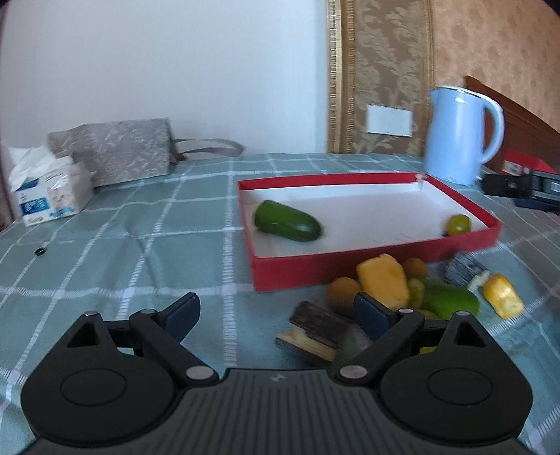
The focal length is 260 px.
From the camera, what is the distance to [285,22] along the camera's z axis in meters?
0.610

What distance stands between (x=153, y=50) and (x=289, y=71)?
0.425m

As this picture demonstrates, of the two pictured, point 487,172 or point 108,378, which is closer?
point 108,378

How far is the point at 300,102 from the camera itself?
2.441ft

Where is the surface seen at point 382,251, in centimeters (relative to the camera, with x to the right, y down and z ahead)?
(8.8, 1.6, 20.7)

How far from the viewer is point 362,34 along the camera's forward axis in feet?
1.912

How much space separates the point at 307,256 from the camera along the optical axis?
0.640 ft

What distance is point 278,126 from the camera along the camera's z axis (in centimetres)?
76.7

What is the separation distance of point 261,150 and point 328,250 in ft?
2.004

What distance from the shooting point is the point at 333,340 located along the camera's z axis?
0.132 meters

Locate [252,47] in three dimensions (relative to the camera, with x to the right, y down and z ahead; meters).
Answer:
(-0.074, -0.554, 0.636)

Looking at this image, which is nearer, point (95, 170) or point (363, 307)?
point (363, 307)

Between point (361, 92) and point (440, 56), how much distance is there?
45.2cm

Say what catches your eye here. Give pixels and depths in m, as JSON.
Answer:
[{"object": "table", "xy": [105, 252], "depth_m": 0.249}, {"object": "yellow chunk", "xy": [383, 280], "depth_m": 0.167}, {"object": "grey bag", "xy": [116, 154], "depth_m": 0.431}, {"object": "green fruit", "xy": [451, 299], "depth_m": 0.155}]

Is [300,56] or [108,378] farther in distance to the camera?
[300,56]

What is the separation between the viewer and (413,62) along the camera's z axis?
641 mm

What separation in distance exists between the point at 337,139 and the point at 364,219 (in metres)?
0.483

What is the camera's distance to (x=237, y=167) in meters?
0.531
